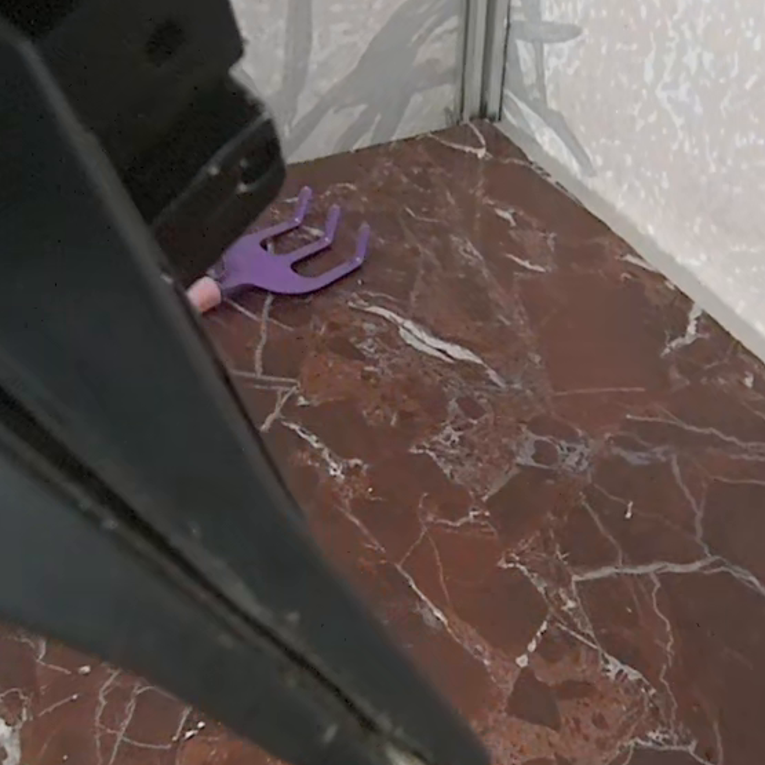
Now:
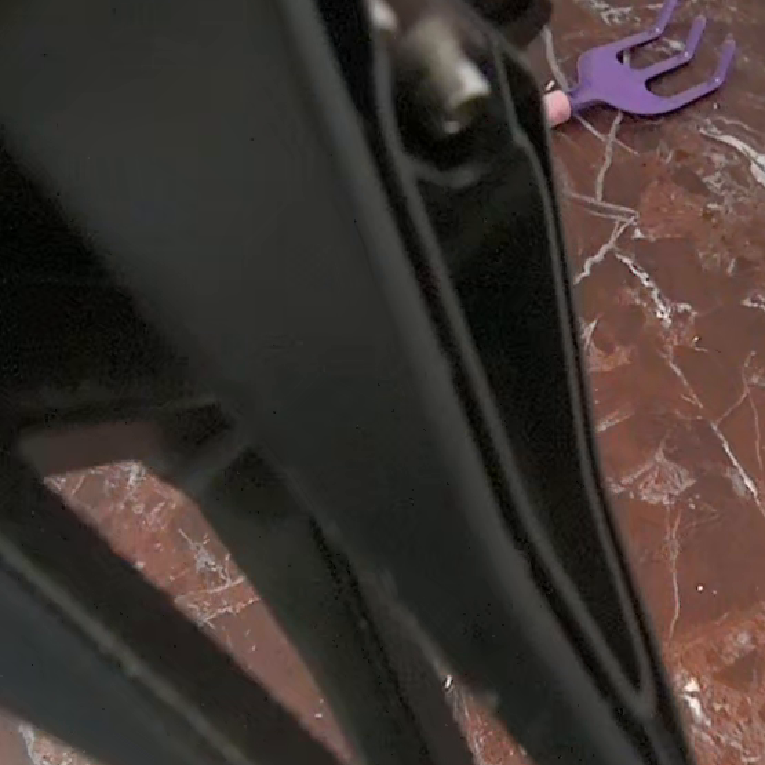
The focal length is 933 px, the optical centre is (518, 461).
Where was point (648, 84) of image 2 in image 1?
[294, 267]
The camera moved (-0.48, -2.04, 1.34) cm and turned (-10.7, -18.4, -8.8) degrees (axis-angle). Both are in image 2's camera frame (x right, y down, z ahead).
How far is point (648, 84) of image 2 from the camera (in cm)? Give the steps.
Same point in image 1: (294, 267)
Lens distortion: small, but non-square pixels can throw off triangulation
Depth ≈ 59.0 cm
